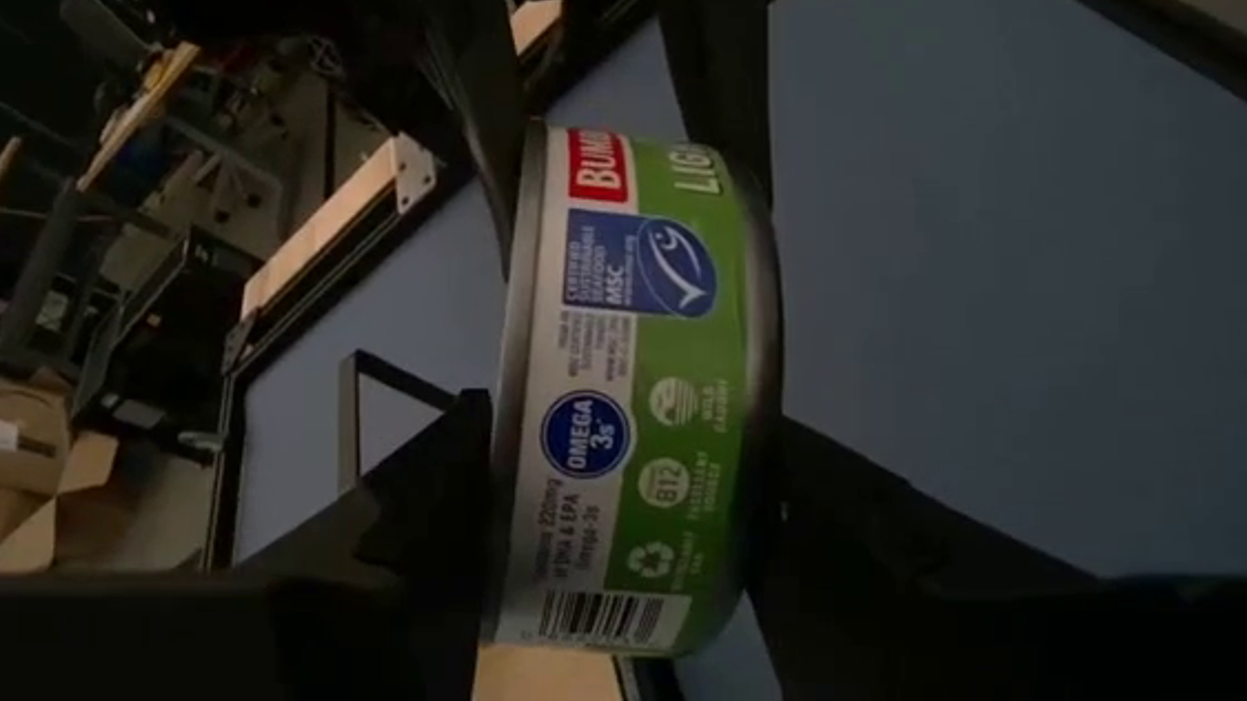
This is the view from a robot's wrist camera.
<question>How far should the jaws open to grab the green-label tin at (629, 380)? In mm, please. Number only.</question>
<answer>36</answer>
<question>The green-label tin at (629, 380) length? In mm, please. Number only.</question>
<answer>73</answer>
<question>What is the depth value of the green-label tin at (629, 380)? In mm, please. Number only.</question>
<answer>90</answer>
